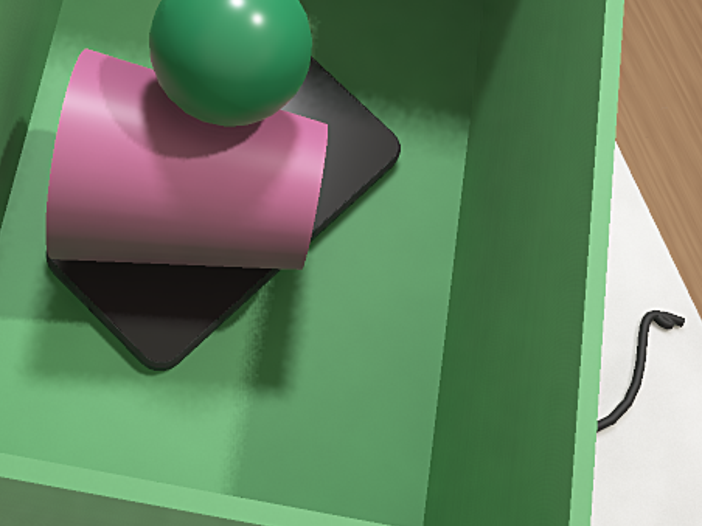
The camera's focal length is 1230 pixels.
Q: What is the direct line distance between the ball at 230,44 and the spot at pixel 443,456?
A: Close to 18.2 centimeters.
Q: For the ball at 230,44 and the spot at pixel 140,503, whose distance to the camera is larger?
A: The ball at 230,44 is farther.
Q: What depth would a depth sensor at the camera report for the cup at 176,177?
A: It's about 43.5 centimeters away.
